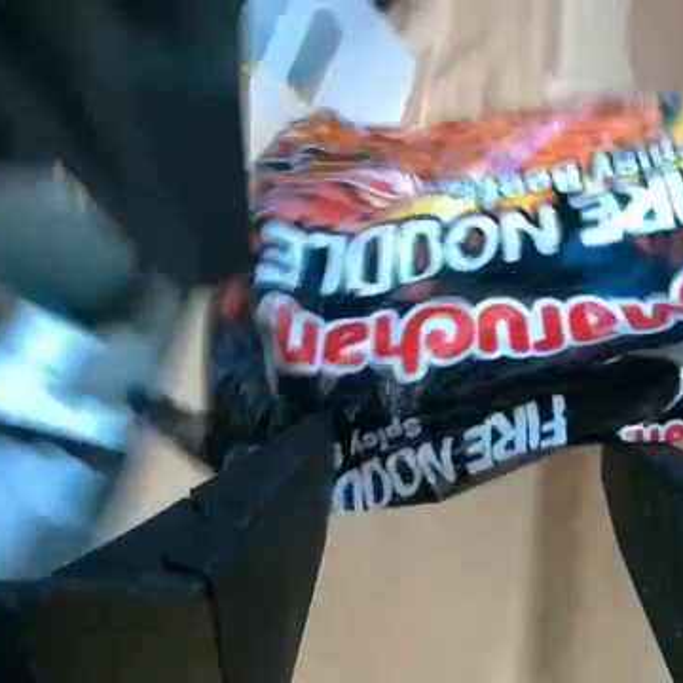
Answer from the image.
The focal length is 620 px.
jaw alignment to the packet at (x=537, y=285): 1 cm to the right, 3 cm up.
jaw tips to the packet at (x=537, y=285) forward along the gripper's pointing direction: 1 cm.
